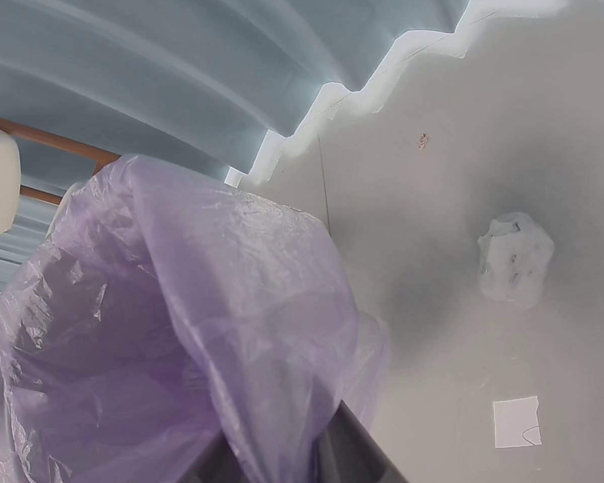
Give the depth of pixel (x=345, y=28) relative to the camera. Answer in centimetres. 40.5 centimetres.
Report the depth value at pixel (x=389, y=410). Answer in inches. The depth is 12.6 inches.
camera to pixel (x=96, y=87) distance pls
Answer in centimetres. Estimated at 42.2 centimetres.
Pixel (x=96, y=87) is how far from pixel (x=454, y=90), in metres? I'd say 0.720 metres.
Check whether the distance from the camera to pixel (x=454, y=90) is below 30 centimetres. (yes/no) No
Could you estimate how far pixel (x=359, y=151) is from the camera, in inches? Estimated at 19.9 inches.
